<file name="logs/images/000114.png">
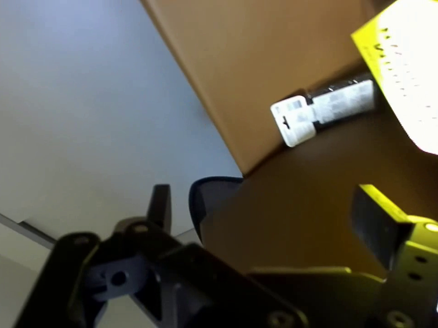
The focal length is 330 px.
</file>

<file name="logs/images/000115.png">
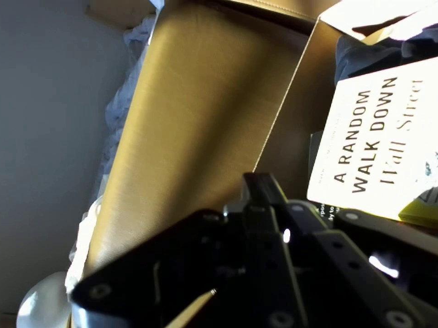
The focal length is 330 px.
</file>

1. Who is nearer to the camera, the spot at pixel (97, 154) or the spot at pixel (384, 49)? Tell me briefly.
Looks like the spot at pixel (384, 49).
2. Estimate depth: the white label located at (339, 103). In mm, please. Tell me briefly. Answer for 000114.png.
584 millimeters or so.
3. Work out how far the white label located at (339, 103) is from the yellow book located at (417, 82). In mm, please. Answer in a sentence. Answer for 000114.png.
It comes to 313 millimeters.
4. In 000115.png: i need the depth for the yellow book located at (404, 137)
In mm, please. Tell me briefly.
309 millimeters or so.
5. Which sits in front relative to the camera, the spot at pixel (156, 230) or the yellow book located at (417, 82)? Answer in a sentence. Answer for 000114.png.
The spot at pixel (156, 230) is the nearer one.
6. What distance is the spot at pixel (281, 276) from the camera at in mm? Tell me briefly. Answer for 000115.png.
Maybe 86 millimeters.
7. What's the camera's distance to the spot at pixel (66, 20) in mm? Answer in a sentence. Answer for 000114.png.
The spot at pixel (66, 20) sits about 1541 millimeters away.
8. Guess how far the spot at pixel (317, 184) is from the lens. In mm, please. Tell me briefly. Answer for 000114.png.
Roughly 561 millimeters from the viewpoint.
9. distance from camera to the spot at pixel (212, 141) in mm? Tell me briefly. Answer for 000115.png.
Roughly 481 millimeters from the viewpoint.
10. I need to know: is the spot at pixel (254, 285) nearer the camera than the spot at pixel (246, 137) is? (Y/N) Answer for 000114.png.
Y
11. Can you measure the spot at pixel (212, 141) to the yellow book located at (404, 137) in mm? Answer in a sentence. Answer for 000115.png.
It comes to 245 millimeters.
